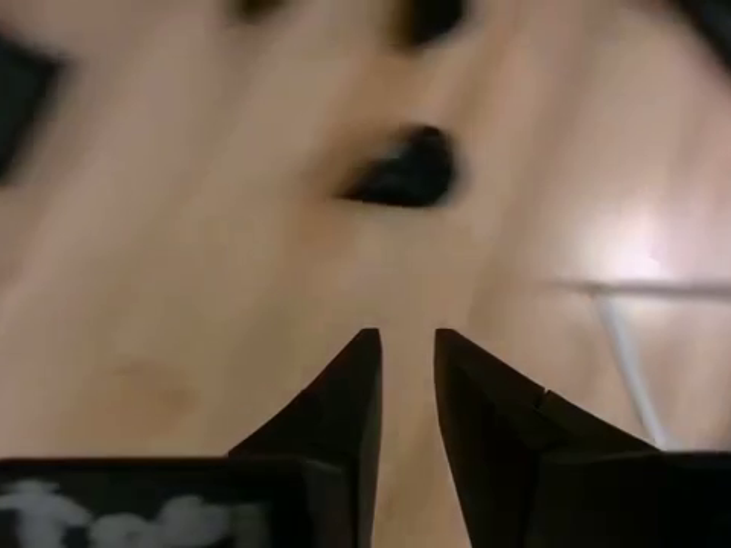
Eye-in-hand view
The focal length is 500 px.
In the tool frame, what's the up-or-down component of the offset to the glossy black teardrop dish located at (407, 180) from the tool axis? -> 0.7cm up
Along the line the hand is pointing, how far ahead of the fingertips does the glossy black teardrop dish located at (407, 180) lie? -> about 18.7cm
